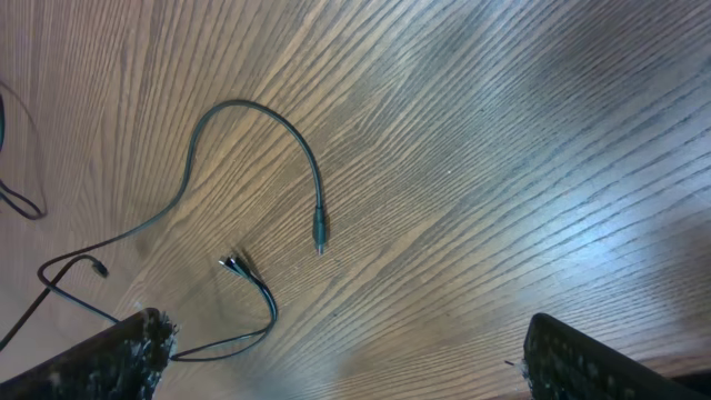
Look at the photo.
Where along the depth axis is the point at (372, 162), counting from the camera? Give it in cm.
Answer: 27.4 centimeters
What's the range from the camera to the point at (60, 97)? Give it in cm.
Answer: 38.6 centimeters
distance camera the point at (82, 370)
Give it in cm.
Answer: 6.3 centimeters
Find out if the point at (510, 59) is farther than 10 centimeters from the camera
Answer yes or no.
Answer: Yes
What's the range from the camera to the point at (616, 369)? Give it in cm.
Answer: 6.7 centimeters
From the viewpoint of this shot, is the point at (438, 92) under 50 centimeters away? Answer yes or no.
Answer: Yes
